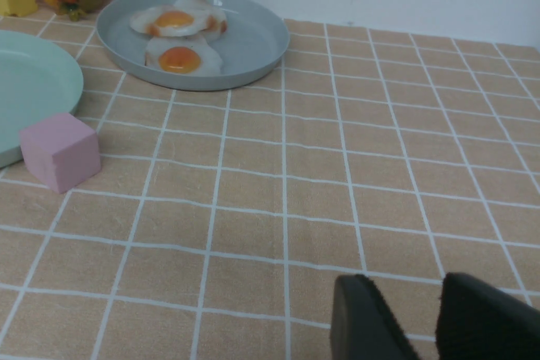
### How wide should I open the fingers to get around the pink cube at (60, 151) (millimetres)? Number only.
52

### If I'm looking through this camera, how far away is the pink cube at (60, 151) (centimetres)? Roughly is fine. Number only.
29

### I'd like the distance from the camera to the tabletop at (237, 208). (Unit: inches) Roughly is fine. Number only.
12

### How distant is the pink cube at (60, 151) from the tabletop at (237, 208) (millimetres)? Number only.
118

